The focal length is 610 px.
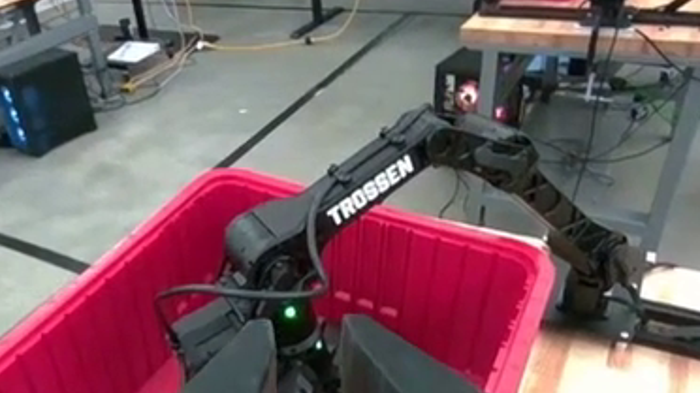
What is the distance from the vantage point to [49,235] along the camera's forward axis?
262.1 cm

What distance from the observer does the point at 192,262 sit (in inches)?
31.03

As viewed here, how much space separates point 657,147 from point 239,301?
289.1 centimetres

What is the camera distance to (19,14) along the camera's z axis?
3622 millimetres

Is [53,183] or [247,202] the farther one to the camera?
[53,183]

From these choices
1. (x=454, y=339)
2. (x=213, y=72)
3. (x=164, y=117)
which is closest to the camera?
(x=454, y=339)

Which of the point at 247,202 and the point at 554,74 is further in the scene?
the point at 554,74

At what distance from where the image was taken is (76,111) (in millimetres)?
3466

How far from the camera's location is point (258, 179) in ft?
2.625

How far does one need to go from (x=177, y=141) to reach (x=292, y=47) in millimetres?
1655

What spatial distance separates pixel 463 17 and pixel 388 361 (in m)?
5.304

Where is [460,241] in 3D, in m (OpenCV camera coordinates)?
(0.120, 0.052, 0.711)

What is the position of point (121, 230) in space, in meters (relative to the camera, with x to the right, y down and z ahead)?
(-1.036, 0.150, 2.640)

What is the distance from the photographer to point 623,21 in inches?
79.00

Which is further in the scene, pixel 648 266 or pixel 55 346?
pixel 648 266

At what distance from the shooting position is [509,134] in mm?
617

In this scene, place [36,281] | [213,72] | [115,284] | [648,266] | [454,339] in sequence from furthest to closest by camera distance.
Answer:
[213,72] > [36,281] > [648,266] > [454,339] > [115,284]

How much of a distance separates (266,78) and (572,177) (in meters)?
2.224

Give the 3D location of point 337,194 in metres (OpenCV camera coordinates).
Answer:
(-0.013, -0.001, 0.555)

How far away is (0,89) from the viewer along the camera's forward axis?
10.367 ft

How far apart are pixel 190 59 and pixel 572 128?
113.13 inches

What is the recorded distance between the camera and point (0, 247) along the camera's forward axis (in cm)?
255.3

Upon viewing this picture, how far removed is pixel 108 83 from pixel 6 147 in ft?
2.834
